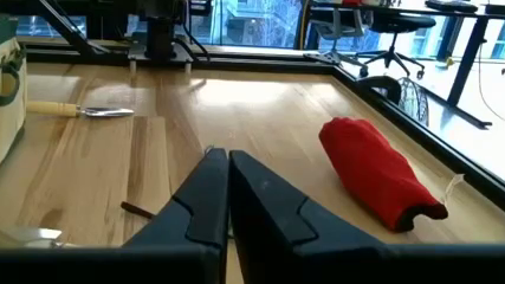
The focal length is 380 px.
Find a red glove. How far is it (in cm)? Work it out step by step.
Pixel: (371, 167)
Edge pixels: (327, 123), (415, 215)
Span in the image = √((415 - 327)² + (215 - 123)²) = 127 px
Physical span ≈ 13.0 cm
Depth = focal length · physical span / span in the image = 380 · 13.0 / 127 = 38.9 cm
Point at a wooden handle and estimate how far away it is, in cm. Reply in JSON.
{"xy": [49, 108], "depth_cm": 53.3}
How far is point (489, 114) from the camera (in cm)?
301.4
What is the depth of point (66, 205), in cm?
36.6
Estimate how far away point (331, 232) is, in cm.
6.1
